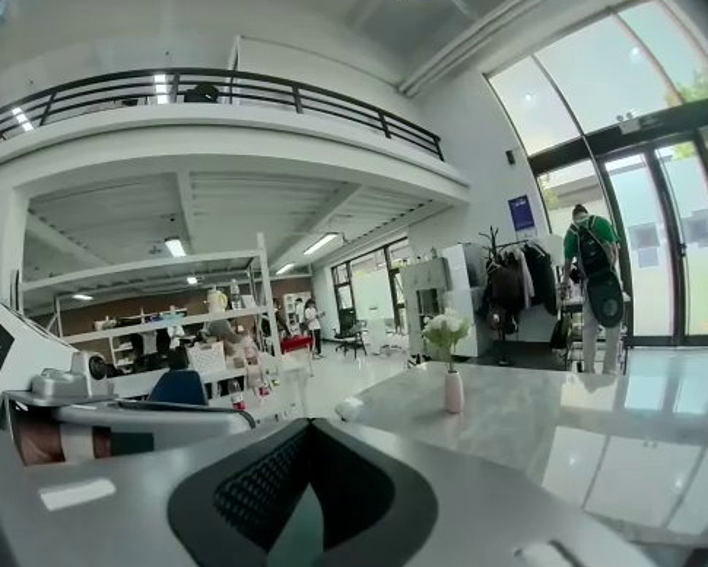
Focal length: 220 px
- Estimate how far from the lens pixel 426,161 is. Report lengths in meters.
= 2.85
- Estimate how far from the lens the vase seen at 453,392 is. Report lengths in meters.
= 0.59
- Estimate how far from the lens pixel 175,249 is. Report lengths in meters.
= 2.56
- Estimate how far from the lens pixel 342,228 is. Report lengths in meters.
= 4.71
- Estimate how far from the lens pixel 222,116 is. Report lengths in meters.
= 1.34
